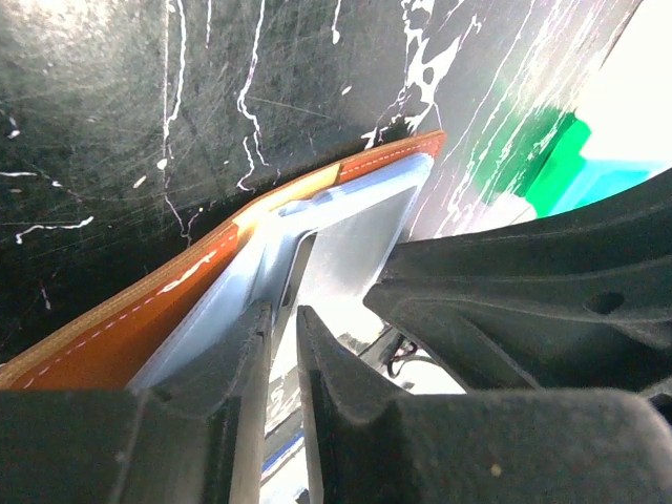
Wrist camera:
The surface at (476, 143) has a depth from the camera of 23.7 cm.
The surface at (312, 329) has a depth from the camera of 11.4 cm.
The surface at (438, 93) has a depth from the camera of 16.3 cm.
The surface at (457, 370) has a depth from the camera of 17.7 cm.
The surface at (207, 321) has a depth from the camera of 10.9 cm.
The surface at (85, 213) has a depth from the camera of 7.6 cm.
